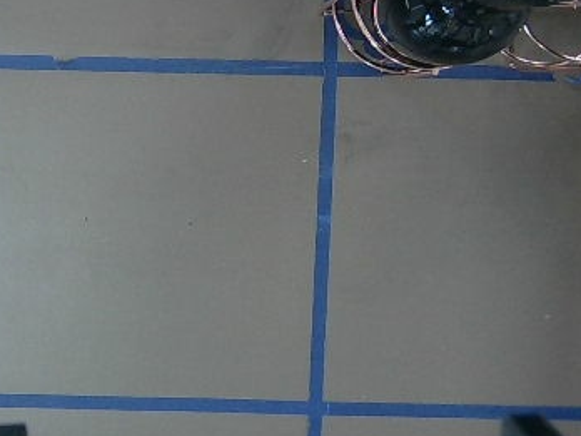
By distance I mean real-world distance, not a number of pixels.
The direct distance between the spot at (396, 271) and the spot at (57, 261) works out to two hundred thirty-seven millimetres.
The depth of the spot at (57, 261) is five hundred thirty millimetres.
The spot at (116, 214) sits five hundred twenty-nine millimetres from the camera.
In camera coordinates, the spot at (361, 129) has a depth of five hundred thirty-seven millimetres.
